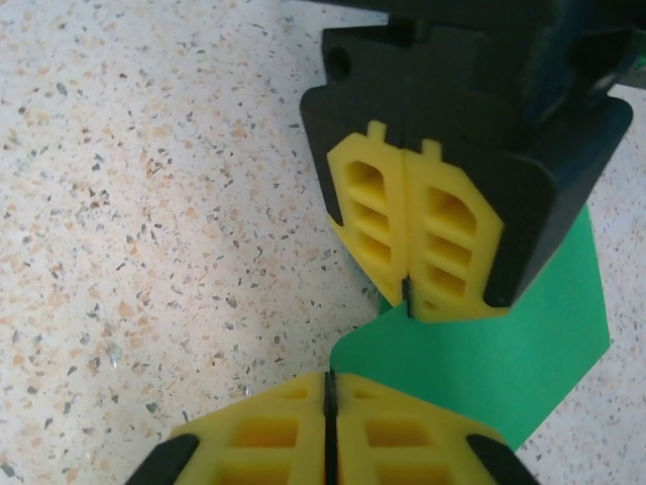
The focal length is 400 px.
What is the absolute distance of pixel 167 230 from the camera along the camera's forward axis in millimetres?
133

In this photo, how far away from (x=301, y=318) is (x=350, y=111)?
87mm

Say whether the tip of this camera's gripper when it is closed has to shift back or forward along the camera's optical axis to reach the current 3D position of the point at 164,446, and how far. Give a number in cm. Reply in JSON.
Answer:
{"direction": "back", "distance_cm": 3.2}

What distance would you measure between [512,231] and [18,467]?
0.13 metres

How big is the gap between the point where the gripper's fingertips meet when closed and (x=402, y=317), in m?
0.03

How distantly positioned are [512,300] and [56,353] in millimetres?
121

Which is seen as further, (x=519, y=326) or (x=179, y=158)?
(x=519, y=326)

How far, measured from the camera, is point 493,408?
0.15 metres

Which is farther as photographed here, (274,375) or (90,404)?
(274,375)

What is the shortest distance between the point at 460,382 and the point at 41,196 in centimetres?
15.1

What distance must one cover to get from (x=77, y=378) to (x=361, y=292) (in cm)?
9.9

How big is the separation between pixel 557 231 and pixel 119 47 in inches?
6.06

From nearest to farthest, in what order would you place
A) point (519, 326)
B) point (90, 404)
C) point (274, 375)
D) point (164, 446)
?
point (164, 446), point (90, 404), point (274, 375), point (519, 326)

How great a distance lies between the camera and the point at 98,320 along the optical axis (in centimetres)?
11.8

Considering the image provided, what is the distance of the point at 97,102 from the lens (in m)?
0.13

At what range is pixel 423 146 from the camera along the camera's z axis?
0.07m

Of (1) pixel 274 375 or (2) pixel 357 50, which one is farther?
(1) pixel 274 375

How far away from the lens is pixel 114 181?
0.13 m

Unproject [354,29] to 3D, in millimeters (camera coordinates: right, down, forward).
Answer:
(6, -40, 72)

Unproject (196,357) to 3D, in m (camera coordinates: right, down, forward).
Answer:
(-0.041, 0.036, 0.127)

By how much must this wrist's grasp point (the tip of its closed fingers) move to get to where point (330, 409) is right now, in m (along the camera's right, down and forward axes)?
(0.000, -0.004, -0.018)

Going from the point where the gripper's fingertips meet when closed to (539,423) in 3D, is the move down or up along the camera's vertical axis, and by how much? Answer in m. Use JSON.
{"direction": "down", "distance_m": 0.042}

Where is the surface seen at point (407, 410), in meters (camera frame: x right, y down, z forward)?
(0.015, 0.030, 0.071)

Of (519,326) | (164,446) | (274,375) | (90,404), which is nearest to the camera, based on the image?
(164,446)

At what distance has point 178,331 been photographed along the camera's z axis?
0.13 metres

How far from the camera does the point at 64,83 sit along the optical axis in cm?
13.2

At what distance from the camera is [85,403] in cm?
11.2
